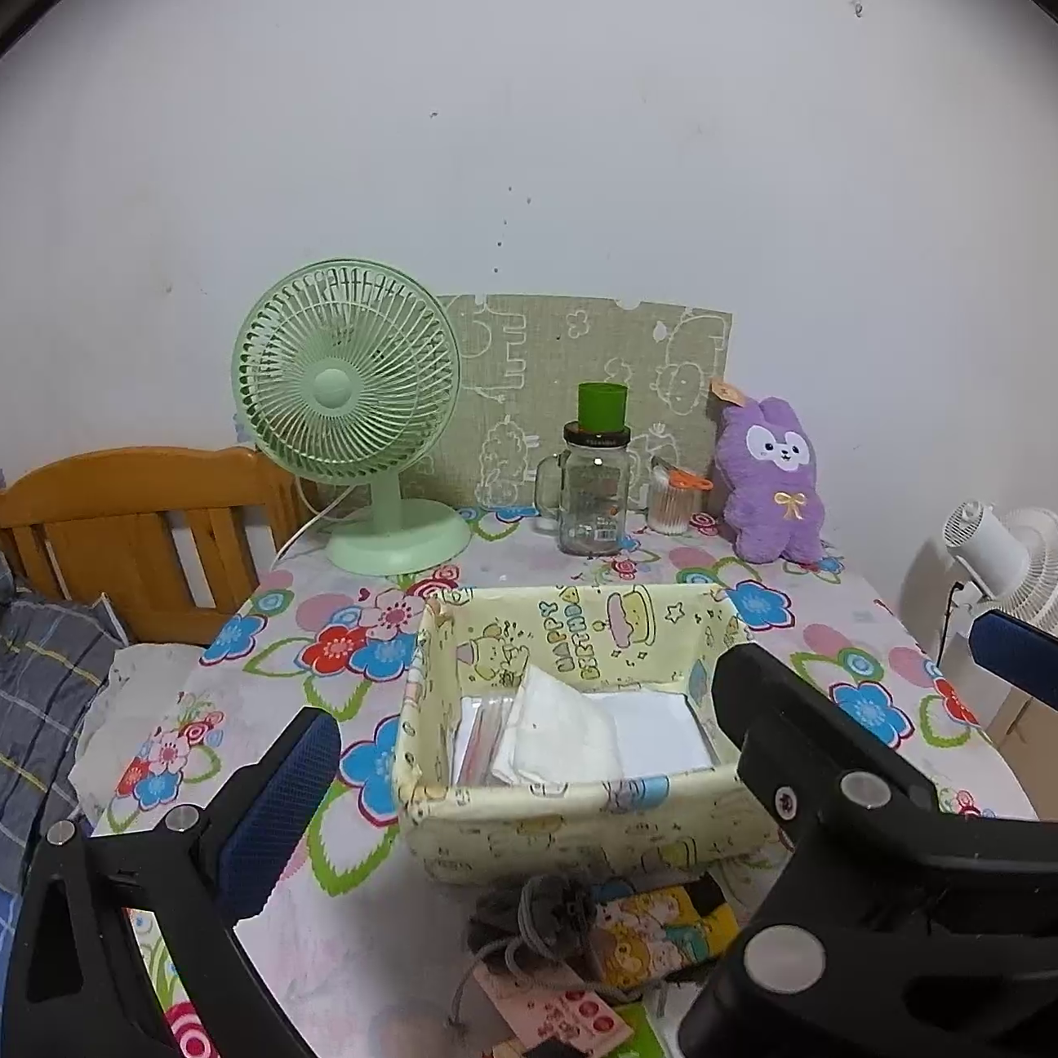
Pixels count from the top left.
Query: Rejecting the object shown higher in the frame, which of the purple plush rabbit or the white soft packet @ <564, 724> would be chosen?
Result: The white soft packet
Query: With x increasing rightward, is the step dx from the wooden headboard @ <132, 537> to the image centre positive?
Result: Yes
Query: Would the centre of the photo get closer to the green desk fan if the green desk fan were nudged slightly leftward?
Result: No
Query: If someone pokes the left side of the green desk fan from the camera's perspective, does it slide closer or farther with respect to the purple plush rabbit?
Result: Closer
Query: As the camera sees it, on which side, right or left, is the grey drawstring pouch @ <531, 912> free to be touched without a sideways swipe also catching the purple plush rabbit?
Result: Left
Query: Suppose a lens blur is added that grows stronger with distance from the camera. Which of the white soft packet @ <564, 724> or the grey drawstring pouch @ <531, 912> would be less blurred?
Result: The grey drawstring pouch
